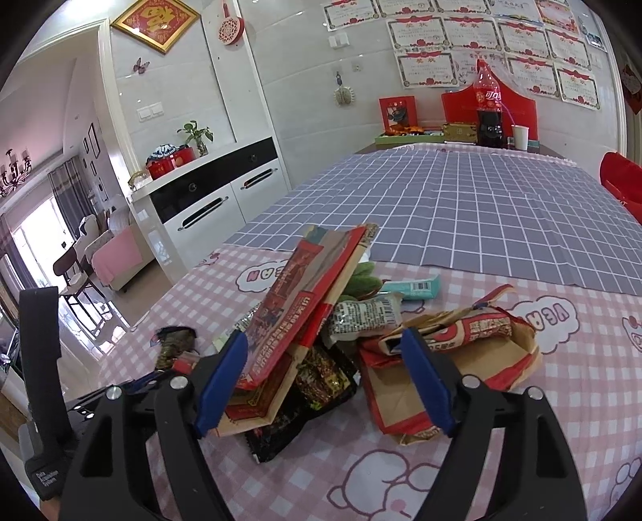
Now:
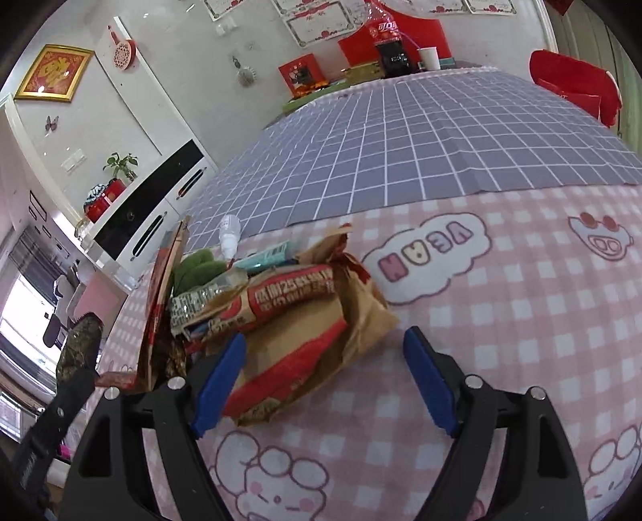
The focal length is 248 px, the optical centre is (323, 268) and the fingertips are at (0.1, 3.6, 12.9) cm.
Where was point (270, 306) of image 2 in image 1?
[476, 337]
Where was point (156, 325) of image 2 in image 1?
[321, 326]
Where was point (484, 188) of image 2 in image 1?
[576, 283]
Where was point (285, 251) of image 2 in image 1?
[432, 289]
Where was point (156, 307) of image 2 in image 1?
[322, 306]
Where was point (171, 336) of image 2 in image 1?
[322, 342]
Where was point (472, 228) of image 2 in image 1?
[569, 311]
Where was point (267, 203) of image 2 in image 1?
[391, 234]
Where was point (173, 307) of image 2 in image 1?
[339, 312]
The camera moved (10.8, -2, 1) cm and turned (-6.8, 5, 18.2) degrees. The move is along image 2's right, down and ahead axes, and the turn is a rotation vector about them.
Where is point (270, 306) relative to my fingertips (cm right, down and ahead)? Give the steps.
Match in image 1: (476, 337)
Lens distortion: too large to triangulate
Estimated depth ≈ 11.8 cm
Right of the camera = (x − centre x) × depth / focal length = (270 − 323) × 11.8 / 248 = -2.5 cm
Down from the camera = (y − centre y) × depth / focal length = (306 − 268) × 11.8 / 248 = 1.8 cm
Offset = (right, down, depth) − fingertips = (-2.5, 1.8, 11.8) − (0.1, 3.6, 12.9) = (-2.6, -1.8, -1.1) cm
Is that point where the fingertips would close? no
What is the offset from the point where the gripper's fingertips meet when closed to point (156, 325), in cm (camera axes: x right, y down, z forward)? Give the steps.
Match in image 1: (321, 326)
Lens distortion: too large to triangulate
Estimated depth ≈ 13.8 cm
Right of the camera ≈ -11.4 cm
Down from the camera ≈ 3.9 cm
Offset = (right, down, depth) − fingertips = (-11.4, 3.9, 13.8) − (0.1, 3.6, 12.9) = (-11.5, 0.3, 0.9) cm
Is that point where the fingertips would close? no
